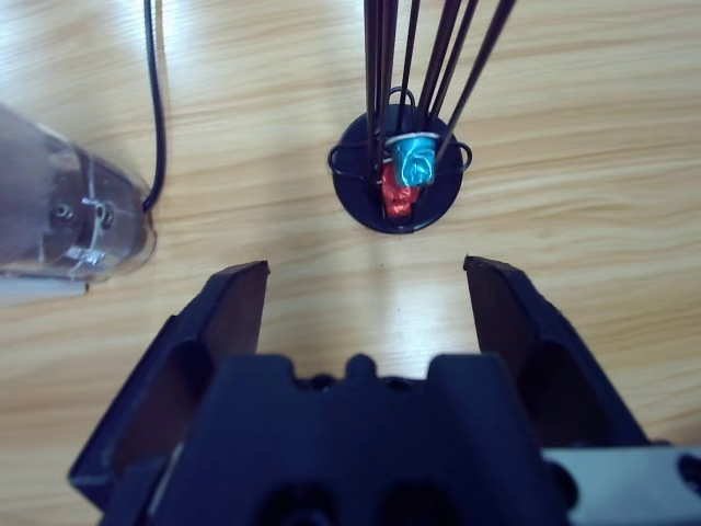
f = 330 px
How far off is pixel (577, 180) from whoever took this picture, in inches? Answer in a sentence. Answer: The camera sees pixel (577, 180) at a depth of 11 inches.
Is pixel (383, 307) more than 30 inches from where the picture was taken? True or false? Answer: false
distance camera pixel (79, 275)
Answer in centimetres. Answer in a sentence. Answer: Relative to the camera, pixel (79, 275) sits at a depth of 25 centimetres.
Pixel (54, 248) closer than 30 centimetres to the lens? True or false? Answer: true
